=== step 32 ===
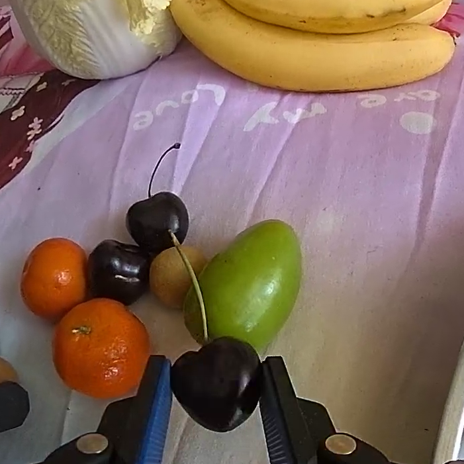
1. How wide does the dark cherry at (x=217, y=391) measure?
About 2.7 centimeters
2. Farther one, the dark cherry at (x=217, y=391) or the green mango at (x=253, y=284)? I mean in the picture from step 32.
The green mango
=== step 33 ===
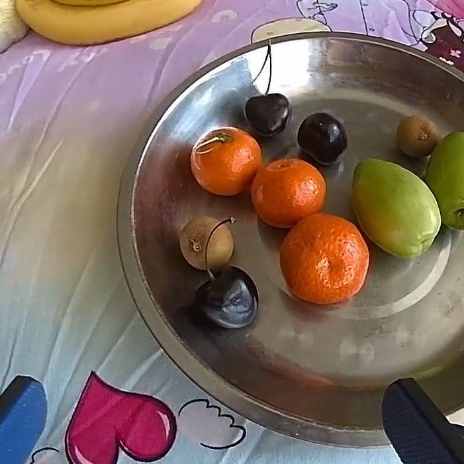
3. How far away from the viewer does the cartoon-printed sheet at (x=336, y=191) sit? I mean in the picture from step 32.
About 17.5 centimeters
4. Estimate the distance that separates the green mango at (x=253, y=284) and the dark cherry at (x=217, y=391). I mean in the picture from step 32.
About 4.3 centimeters
